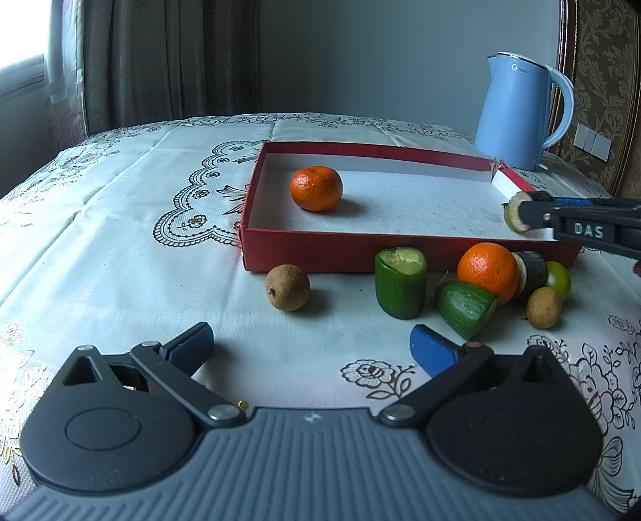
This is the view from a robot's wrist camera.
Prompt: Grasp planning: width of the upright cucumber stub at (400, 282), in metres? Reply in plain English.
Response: The real width of the upright cucumber stub at (400, 282) is roughly 0.029 m.

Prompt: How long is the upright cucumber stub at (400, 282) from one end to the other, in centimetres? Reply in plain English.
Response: The physical length of the upright cucumber stub at (400, 282) comes to roughly 4.3 cm.

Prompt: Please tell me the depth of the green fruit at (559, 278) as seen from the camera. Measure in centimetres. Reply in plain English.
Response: The distance between the lens and the green fruit at (559, 278) is 16.3 cm.

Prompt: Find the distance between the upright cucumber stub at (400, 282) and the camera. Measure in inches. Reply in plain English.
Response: The distance between the lens and the upright cucumber stub at (400, 282) is 6.2 in.

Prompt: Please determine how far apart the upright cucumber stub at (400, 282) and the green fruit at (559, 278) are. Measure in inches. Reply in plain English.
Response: The upright cucumber stub at (400, 282) and the green fruit at (559, 278) are 5.2 in apart.

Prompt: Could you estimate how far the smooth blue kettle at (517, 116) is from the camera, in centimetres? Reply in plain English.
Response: Seen from the camera, the smooth blue kettle at (517, 116) lies at a depth of 42.0 cm.

